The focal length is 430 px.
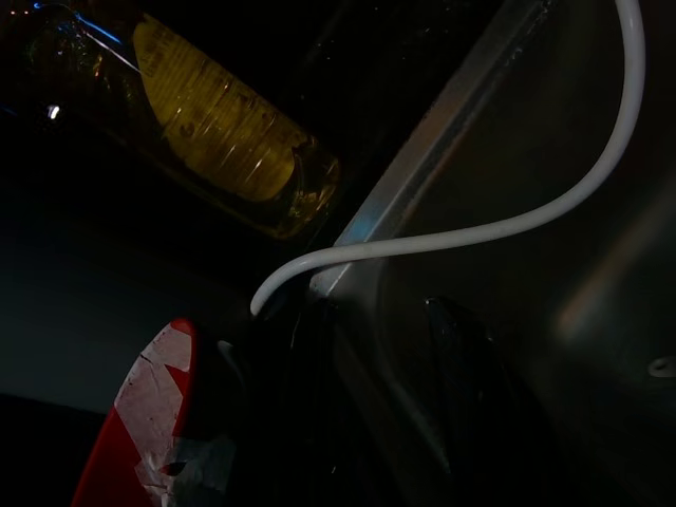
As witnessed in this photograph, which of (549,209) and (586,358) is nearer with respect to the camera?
(549,209)

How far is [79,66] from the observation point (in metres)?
0.26

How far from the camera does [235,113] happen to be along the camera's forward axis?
0.992 ft

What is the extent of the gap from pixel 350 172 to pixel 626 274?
21.8 cm

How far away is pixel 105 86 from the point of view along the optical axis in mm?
267

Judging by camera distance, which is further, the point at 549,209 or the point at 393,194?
the point at 393,194

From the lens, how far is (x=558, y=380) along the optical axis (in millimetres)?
327

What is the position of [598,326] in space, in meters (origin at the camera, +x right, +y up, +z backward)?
(0.188, -0.055, -0.318)

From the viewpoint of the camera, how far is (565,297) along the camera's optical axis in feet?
1.08

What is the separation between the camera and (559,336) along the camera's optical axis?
1.080 ft

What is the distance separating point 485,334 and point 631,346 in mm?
287

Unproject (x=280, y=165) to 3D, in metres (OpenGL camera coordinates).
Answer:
(-0.048, 0.066, -0.324)

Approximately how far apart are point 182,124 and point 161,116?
0.01 metres

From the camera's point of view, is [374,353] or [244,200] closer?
[374,353]

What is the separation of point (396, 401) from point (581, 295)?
187mm

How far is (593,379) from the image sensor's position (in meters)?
0.32

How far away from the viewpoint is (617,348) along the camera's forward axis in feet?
1.02

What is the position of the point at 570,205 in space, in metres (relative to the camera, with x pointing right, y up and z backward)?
(0.130, 0.027, -0.247)

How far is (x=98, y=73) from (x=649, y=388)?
0.41 m

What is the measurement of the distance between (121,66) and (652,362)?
1.321 feet

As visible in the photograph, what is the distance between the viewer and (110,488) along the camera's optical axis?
0.24 metres
